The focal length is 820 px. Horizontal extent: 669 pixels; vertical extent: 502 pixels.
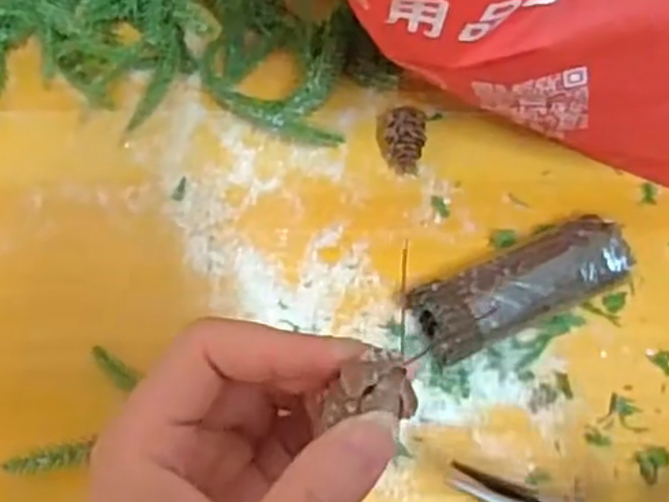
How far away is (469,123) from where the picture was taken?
18.25 inches

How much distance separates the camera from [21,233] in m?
0.42

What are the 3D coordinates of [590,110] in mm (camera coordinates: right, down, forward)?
(118, -65, 383)

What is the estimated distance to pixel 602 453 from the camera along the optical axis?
15.35 inches

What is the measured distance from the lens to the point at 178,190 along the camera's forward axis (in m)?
0.43

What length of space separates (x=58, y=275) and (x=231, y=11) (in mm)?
172

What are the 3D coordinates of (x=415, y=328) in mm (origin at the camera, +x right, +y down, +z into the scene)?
(39, 38, 402)

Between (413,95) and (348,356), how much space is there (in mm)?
283

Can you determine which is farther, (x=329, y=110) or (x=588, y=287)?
(x=329, y=110)

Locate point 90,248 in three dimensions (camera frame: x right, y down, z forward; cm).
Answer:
(-12.5, -0.1, 42.0)

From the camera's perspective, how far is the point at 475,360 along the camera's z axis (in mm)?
397

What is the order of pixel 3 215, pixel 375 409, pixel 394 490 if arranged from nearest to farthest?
pixel 375 409 → pixel 394 490 → pixel 3 215

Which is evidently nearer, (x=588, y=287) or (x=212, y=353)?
(x=212, y=353)

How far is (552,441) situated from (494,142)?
0.17 m

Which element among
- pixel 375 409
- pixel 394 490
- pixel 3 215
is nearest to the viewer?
pixel 375 409

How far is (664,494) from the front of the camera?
0.39m

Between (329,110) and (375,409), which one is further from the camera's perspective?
(329,110)

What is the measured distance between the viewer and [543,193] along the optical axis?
446mm

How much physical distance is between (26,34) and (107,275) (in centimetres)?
15.5

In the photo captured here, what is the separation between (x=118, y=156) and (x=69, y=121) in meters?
0.04

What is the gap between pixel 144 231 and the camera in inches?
16.70

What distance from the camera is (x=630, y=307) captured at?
42.0cm

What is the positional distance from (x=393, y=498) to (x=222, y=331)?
0.20 metres
